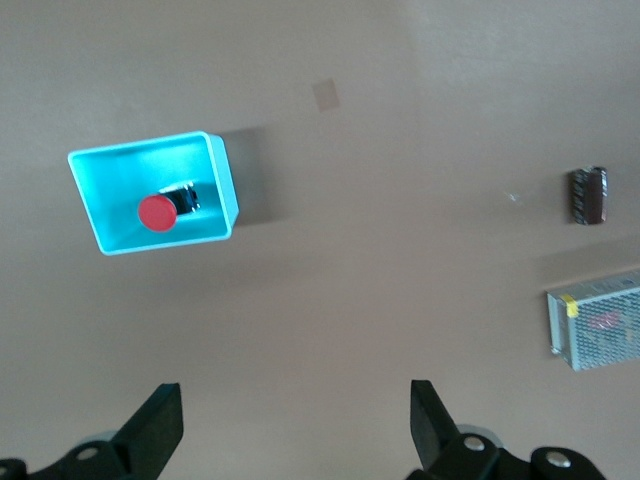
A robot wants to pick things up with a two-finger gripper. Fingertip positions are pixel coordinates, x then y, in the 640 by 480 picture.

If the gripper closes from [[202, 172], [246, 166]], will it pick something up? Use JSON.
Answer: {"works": true}

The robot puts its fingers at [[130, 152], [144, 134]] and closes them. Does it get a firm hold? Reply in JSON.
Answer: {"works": false, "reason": "finger_hits_object"}

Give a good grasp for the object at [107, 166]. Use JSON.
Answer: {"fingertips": [[134, 131], [139, 155]]}

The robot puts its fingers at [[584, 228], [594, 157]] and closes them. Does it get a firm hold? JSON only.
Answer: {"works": true}

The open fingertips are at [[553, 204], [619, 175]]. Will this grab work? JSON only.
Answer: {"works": true}

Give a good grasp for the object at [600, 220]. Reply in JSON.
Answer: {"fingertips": [[560, 197], [611, 193]]}

